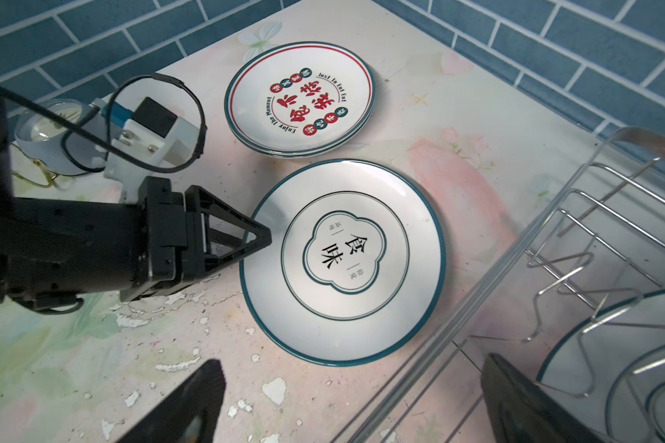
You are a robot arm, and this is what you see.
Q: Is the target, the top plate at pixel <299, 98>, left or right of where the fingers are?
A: left
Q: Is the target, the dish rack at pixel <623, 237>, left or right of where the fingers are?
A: right
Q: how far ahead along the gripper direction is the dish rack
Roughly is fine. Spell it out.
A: eighteen centimetres
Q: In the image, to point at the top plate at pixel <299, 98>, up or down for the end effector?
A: up
